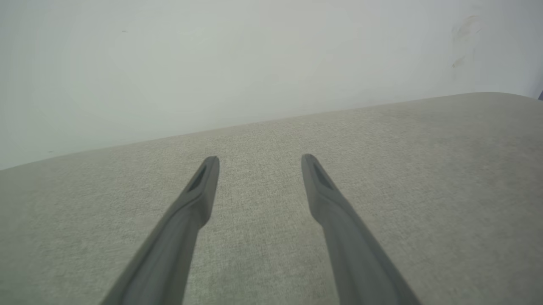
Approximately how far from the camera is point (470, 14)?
516 millimetres

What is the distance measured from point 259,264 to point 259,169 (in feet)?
0.35

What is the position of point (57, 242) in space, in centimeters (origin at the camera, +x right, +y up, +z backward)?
(-18.3, -8.2, -16.5)

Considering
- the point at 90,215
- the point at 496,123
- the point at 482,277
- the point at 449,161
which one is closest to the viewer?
the point at 482,277

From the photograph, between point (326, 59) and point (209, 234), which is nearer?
point (209, 234)

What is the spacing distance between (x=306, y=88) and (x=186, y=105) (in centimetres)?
29.9

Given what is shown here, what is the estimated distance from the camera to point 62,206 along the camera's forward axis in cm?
20.4

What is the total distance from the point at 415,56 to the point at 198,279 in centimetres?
68.6

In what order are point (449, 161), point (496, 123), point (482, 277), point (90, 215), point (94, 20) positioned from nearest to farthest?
point (482, 277), point (90, 215), point (449, 161), point (496, 123), point (94, 20)

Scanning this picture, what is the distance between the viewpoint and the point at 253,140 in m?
0.29

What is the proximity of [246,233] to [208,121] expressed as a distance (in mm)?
409

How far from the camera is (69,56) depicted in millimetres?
400

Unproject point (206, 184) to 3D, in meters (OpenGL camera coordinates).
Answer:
(-0.027, -0.016, -0.086)

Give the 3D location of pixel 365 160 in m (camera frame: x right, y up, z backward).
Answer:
(0.104, -0.016, -0.230)

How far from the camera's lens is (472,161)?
216mm

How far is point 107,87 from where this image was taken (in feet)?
1.45

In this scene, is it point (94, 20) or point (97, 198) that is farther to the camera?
point (94, 20)

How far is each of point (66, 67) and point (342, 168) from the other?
0.57 metres

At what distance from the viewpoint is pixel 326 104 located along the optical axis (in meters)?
0.57

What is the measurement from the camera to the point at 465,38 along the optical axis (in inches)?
21.60

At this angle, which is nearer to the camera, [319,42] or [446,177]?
[446,177]

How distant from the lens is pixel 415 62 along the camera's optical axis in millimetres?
556

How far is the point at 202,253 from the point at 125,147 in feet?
0.86
